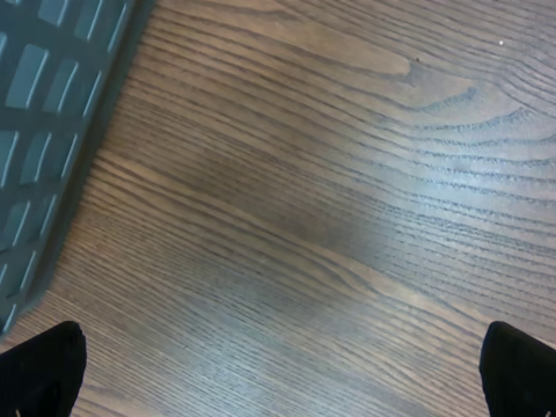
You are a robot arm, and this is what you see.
### How far sideways must you move the gripper to be aligned with the grey plastic basket at x=16, y=63?
From here, 3.9 inches to the left.

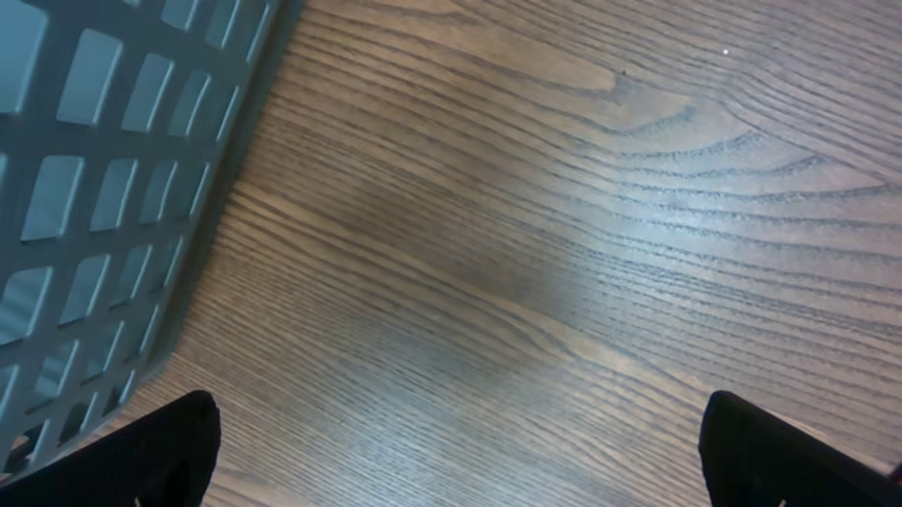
### How far sideways must you move the gripper to be aligned with the grey plastic basket at x=136, y=79?
From here, 4.0 inches to the left.

